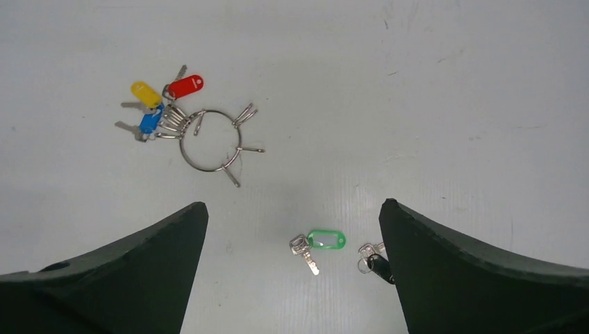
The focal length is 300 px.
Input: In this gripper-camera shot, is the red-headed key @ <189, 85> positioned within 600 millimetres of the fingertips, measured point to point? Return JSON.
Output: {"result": true}
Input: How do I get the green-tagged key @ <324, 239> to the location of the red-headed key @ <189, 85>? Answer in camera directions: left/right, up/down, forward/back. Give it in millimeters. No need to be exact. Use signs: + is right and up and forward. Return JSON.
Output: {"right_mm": -180, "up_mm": 204, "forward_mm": 20}
